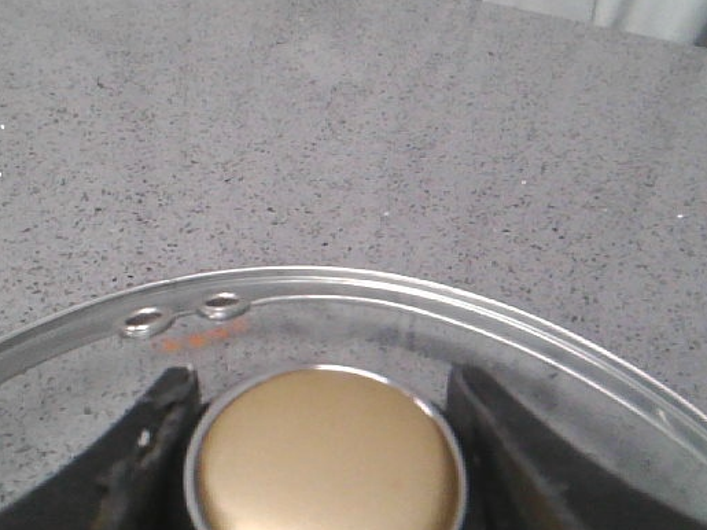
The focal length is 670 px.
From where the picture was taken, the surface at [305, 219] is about 315 millimeters away.
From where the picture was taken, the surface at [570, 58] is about 467 millimeters away.
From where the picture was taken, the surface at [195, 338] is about 232 millimeters away.
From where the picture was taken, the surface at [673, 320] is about 293 millimeters away.
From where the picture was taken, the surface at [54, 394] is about 228 millimeters away.
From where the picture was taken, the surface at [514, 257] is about 311 millimeters away.
